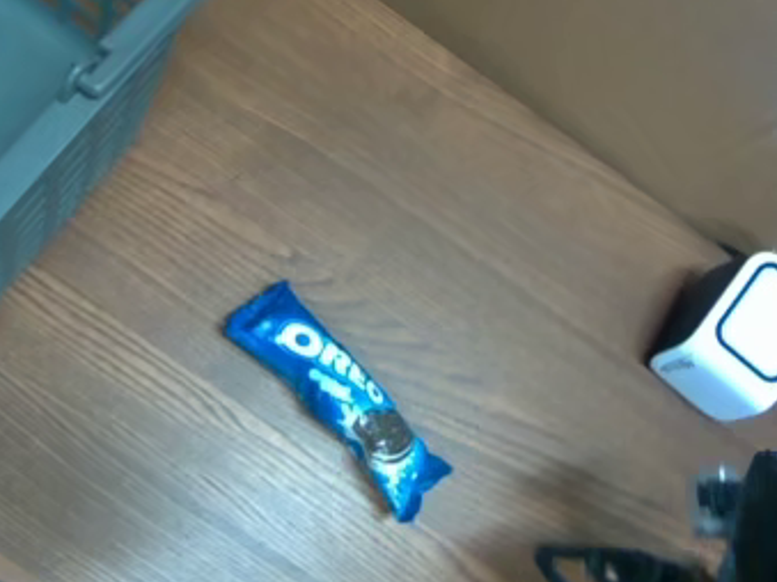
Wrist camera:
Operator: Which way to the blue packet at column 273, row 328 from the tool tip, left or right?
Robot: Left
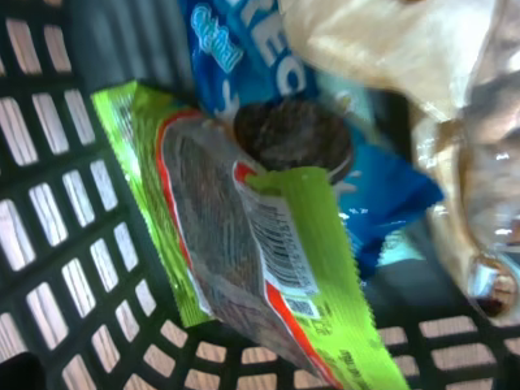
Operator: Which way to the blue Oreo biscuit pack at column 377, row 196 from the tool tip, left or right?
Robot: Right
